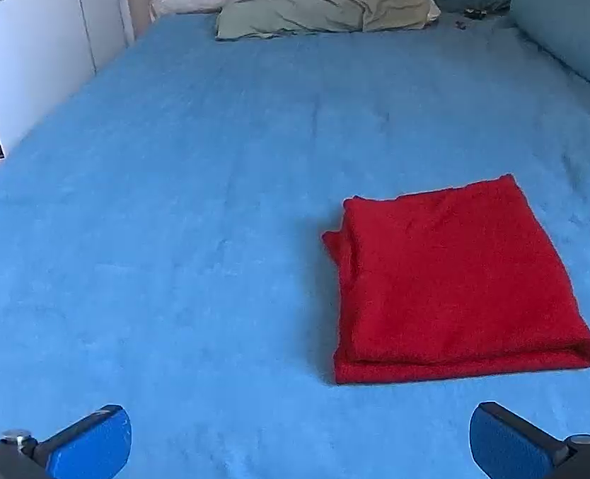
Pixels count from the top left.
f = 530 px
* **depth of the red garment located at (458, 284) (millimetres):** 465
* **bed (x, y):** (165, 238)
